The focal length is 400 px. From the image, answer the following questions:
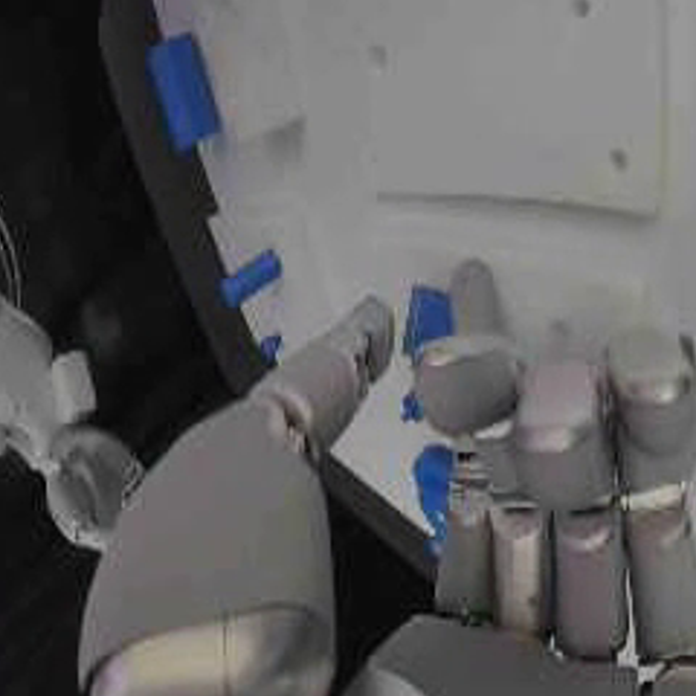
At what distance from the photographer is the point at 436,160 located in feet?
0.408

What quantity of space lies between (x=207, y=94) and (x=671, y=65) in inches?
9.96

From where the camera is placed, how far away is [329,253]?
213 millimetres

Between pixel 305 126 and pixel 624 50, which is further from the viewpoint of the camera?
pixel 305 126

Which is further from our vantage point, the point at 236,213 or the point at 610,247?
the point at 236,213

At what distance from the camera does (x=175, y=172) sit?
0.404m

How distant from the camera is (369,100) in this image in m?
0.136

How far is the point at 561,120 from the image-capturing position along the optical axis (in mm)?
85

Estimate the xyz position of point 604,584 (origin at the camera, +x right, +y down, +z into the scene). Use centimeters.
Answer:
(5.1, 3.9, 6.3)

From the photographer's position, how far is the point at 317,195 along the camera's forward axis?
198mm

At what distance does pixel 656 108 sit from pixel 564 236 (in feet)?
0.144

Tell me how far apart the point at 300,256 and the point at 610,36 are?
0.585 feet

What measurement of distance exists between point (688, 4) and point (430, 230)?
106 millimetres

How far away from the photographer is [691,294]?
78mm

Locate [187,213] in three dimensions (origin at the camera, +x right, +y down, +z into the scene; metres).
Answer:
(-0.186, -0.123, 0.433)

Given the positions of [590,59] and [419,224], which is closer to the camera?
[590,59]

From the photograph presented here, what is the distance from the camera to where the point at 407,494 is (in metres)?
0.287
